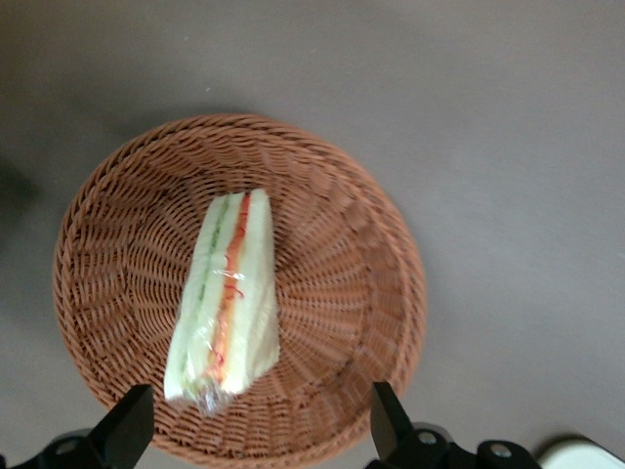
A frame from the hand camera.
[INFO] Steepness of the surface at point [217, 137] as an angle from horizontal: 61 deg
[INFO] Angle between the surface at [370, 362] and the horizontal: 58 deg
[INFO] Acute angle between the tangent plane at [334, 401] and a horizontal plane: 56 deg
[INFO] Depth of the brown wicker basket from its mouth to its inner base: 4.3 cm
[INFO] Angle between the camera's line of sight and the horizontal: 78 deg
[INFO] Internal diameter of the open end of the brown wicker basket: 27.0 cm
